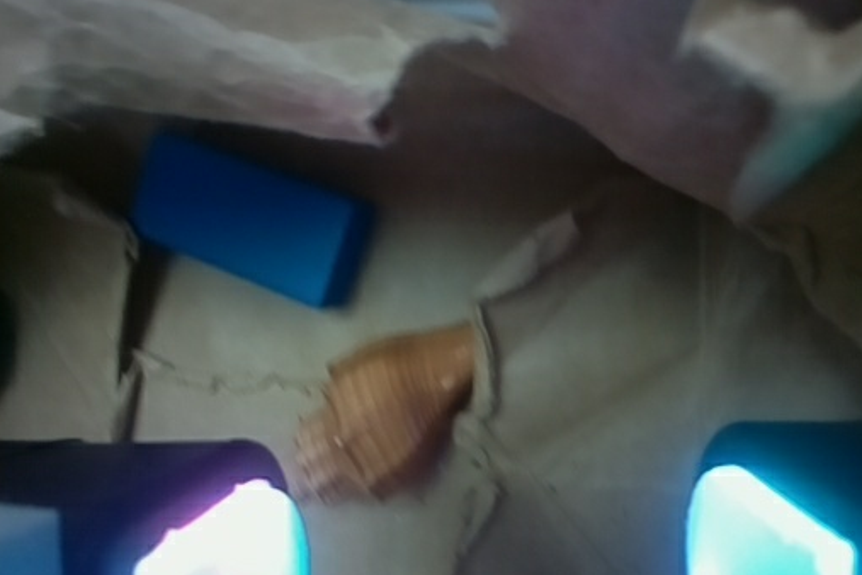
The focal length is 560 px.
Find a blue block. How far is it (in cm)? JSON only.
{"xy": [269, 228], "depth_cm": 14.4}
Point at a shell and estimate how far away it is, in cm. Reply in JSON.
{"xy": [393, 395], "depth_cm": 12.8}
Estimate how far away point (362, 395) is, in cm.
12.7
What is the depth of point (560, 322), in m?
0.140
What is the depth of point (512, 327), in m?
0.139
